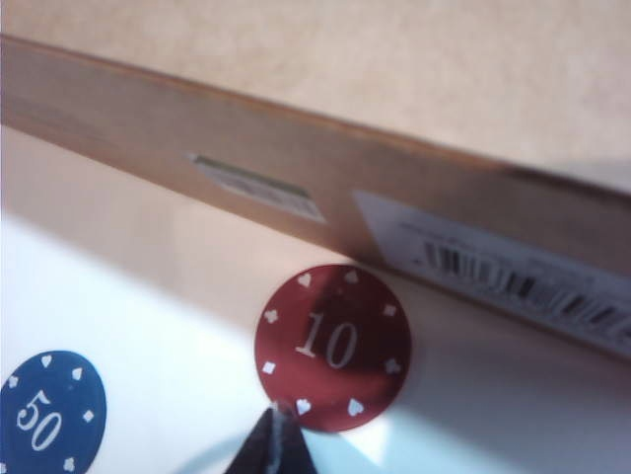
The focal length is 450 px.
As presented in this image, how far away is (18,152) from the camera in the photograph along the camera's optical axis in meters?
0.16

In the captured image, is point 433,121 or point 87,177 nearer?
point 433,121

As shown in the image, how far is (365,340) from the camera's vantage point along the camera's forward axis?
0.11 m

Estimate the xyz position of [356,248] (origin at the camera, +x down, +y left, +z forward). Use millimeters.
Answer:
(3, -8, 102)

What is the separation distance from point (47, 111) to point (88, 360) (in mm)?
68

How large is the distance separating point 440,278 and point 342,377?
1.34 inches

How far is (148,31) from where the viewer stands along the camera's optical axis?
63mm

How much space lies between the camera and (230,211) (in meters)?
0.13

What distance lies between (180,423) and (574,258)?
10.0cm

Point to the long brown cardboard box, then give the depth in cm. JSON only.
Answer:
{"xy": [296, 158], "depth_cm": 6.5}

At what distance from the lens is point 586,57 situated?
0.04 meters

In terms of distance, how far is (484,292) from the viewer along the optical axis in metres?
0.09

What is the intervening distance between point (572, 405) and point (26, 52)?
0.398ft

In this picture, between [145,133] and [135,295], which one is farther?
[135,295]

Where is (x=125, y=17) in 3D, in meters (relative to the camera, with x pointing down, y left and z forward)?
(-0.032, 0.028, 0.065)

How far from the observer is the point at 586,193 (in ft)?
0.14

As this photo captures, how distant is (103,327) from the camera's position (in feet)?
0.42

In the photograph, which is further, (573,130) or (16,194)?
(16,194)
